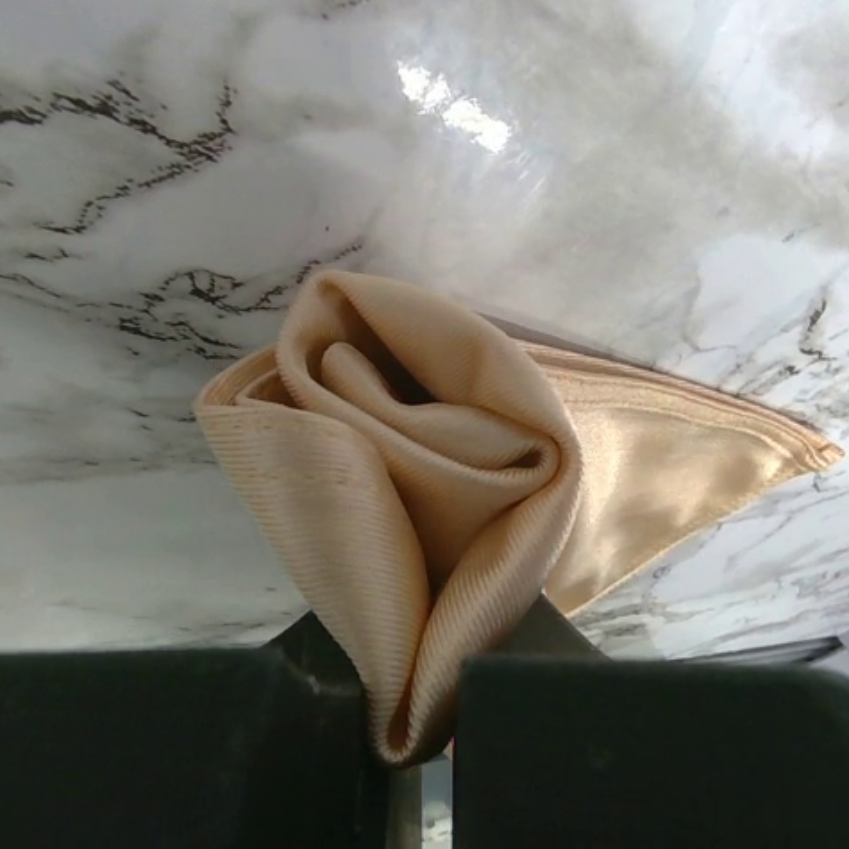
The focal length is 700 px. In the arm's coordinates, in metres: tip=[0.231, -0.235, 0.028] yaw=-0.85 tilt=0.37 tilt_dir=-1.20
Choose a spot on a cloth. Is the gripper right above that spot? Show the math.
Cloth: at (435, 469)
Going straight down, the gripper lands at: (430, 469)
Offset right in the image ~ -0.006 m
Offset up in the image ~ 0.057 m
Image right, in the arm's axes = (cos(yaw), sin(yaw)) = (cos(-0.85), sin(-0.85)) = (0.660, -0.751)
Image up, in the arm's axes = (-sin(yaw), cos(yaw)) = (0.751, 0.660)
Move = offset right * image right + offset up * image up = -0.006 * (0.660, -0.751) + 0.057 * (0.751, 0.660) = (0.039, 0.042) m
Target = tip + move = (0.231, -0.235) + (0.039, 0.042) = (0.270, -0.193) m
Distance to move = sqrt(0.039**2 + 0.042**2) = 0.057 m
Lined up (within 0.02 m)? 0.057 >= 0.02, so no
